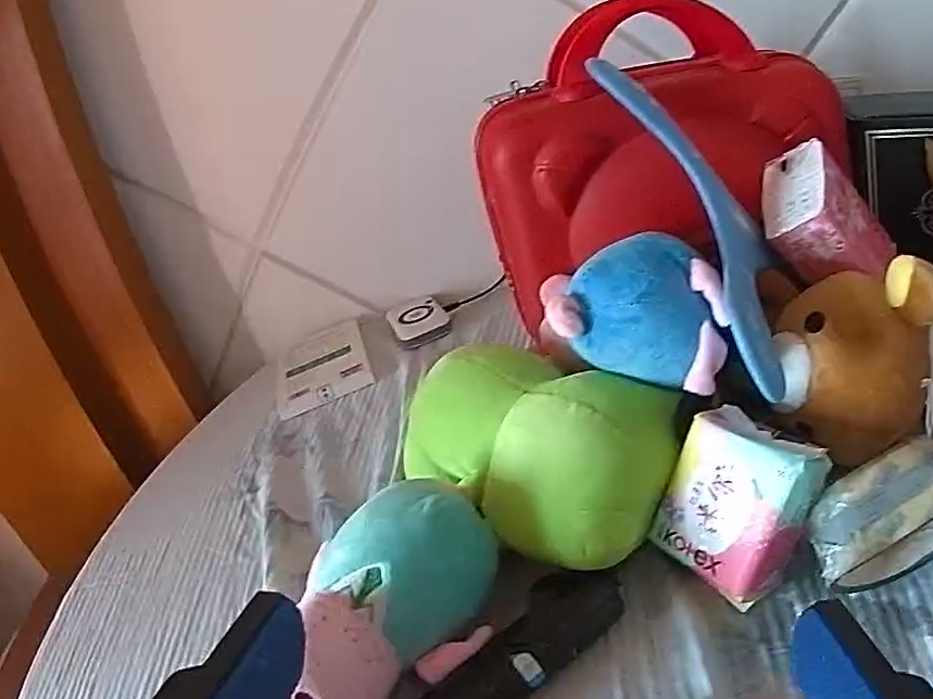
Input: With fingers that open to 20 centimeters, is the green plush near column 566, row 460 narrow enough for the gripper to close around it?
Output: yes
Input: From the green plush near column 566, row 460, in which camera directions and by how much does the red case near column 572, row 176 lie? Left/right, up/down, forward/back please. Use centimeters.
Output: right 0.9 centimeters, then up 19.0 centimeters, then forward 9.7 centimeters
